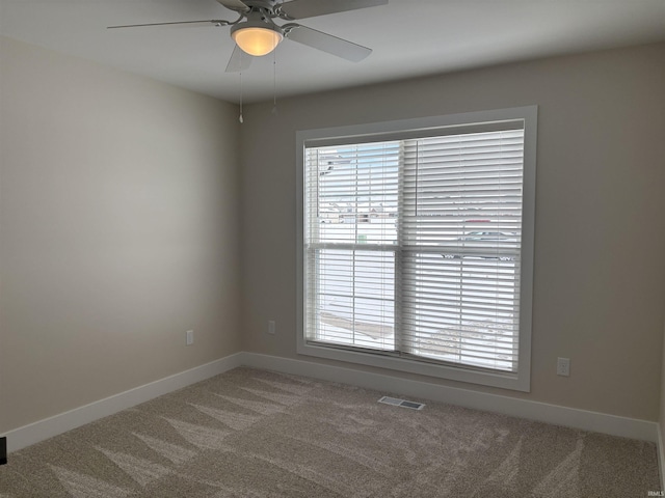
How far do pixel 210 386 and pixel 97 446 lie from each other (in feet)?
3.89

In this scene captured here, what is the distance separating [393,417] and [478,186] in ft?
5.87

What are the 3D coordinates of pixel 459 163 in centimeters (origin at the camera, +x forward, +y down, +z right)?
(364, -64, 96)

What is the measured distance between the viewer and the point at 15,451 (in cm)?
294

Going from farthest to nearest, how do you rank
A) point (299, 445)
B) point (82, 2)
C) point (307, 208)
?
1. point (307, 208)
2. point (299, 445)
3. point (82, 2)

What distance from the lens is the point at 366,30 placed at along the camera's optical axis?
2.76 metres

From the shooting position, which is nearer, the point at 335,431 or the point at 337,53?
the point at 337,53

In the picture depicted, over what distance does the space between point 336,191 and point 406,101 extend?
961 millimetres

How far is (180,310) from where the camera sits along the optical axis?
13.5ft

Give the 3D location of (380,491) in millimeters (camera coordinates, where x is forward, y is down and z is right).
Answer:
(2521, 1260, 251)

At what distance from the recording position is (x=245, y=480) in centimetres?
263

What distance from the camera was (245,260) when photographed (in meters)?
4.72

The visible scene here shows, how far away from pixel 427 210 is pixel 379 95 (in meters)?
1.01

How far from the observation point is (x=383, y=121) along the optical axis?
3.90 m

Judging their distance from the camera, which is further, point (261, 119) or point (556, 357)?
point (261, 119)

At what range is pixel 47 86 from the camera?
309 centimetres

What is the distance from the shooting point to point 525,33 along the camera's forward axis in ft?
9.23

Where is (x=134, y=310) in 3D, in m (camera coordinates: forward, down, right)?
(3.71, 0.47, -1.51)

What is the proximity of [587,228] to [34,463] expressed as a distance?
369 cm

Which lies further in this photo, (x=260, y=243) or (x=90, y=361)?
(x=260, y=243)

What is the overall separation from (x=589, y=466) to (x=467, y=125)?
2.35 metres

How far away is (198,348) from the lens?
4309mm

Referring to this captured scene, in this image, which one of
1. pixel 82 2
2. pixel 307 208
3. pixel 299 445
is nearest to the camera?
pixel 82 2
